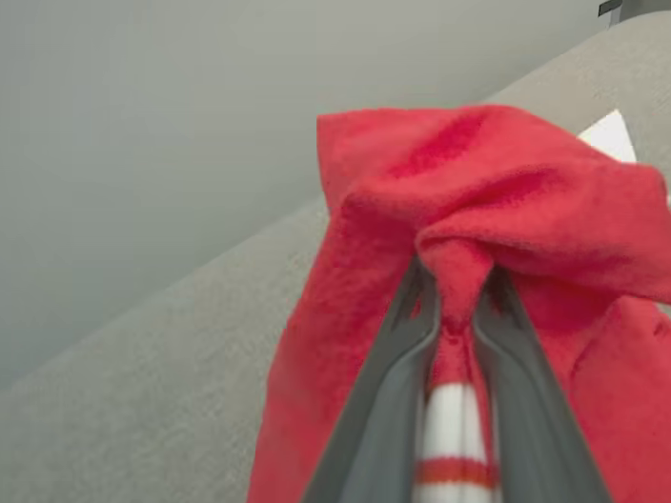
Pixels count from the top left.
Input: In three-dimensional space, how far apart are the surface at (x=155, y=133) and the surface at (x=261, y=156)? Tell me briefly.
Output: Roughly 0.103 m in a straight line.
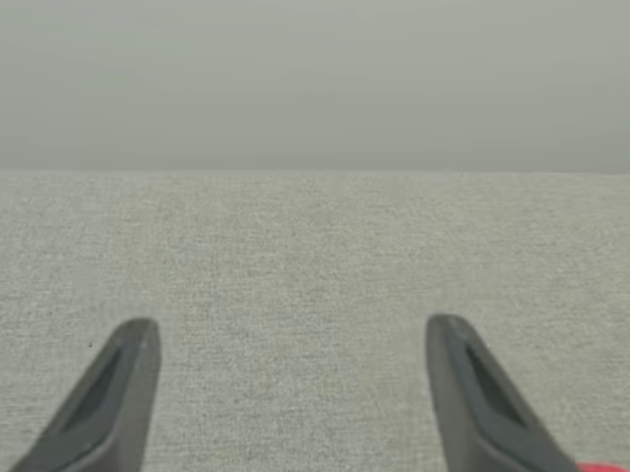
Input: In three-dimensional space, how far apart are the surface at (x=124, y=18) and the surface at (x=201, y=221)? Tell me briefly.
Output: Roughly 0.293 m in a straight line.
